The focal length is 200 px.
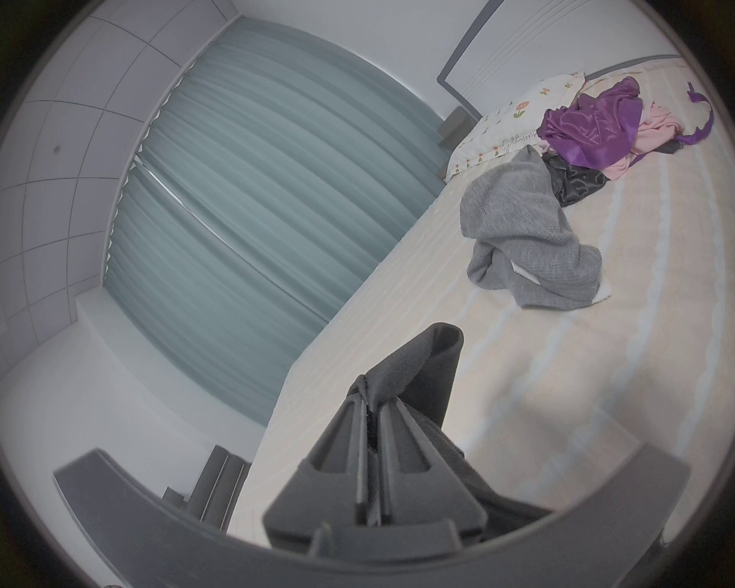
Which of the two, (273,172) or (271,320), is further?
(271,320)

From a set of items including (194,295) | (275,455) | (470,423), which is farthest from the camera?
(194,295)

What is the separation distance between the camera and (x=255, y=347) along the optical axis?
1.534m

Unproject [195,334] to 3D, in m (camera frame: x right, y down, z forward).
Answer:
(-1.585, 0.366, 1.463)

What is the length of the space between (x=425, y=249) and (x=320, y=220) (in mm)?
894

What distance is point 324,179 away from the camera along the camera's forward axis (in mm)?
1179

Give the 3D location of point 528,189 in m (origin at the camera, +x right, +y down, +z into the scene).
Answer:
(0.206, -0.133, 0.190)

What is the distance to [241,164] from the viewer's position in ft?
3.575

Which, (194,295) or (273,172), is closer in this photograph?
(273,172)

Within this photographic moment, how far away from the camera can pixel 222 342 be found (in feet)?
4.940

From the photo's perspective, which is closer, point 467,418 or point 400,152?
point 467,418

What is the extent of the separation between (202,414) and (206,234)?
1.783 metres

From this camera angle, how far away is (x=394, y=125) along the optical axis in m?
1.091

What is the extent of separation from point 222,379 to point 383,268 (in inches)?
76.44

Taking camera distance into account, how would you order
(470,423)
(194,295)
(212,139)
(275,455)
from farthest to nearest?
(194,295) → (212,139) → (275,455) → (470,423)

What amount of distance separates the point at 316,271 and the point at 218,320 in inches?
38.95

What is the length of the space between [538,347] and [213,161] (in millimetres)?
1886

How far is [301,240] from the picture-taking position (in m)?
1.297

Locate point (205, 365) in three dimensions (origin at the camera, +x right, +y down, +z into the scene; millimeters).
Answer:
(-1608, 706, 1569)

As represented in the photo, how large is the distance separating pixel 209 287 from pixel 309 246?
3.037ft

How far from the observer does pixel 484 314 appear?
25.0 cm

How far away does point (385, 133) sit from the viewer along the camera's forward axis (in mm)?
1106

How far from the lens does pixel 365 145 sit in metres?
1.123
